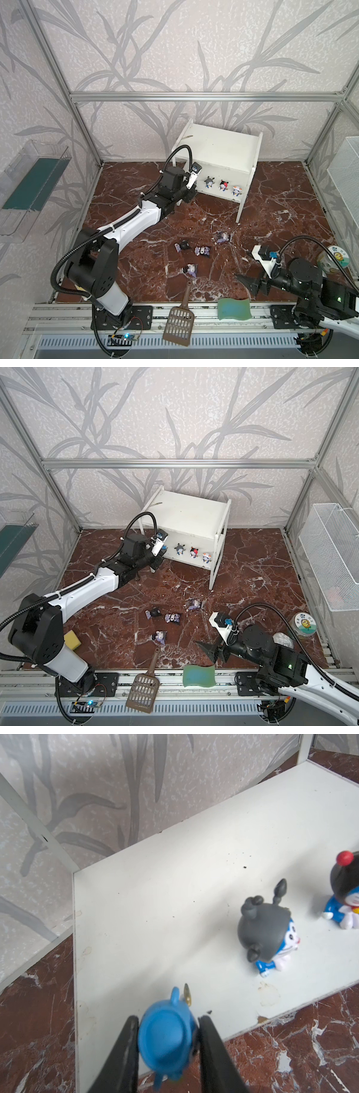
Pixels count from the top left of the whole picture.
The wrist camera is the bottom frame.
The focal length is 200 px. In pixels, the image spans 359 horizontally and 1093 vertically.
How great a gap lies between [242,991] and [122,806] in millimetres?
373

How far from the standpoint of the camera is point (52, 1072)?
0.925 ft

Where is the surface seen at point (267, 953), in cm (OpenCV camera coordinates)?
(4.4, 1.9, 10.3)

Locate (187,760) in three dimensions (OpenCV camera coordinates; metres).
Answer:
(0.016, -0.290, 0.408)

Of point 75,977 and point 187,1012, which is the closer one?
point 187,1012

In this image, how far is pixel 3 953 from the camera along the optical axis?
0.380m

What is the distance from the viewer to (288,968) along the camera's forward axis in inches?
5.03

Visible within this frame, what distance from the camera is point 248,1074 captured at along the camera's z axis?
235mm

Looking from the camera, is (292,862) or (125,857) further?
(125,857)

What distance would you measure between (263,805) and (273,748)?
47.1cm

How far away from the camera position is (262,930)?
0.102 metres

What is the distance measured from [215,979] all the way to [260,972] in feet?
0.093

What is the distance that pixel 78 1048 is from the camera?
0.429 ft

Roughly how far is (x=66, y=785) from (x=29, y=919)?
24.0 cm

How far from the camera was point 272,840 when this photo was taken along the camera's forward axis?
18.1cm

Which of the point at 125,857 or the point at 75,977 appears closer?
the point at 75,977

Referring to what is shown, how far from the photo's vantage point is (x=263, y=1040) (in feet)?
0.813
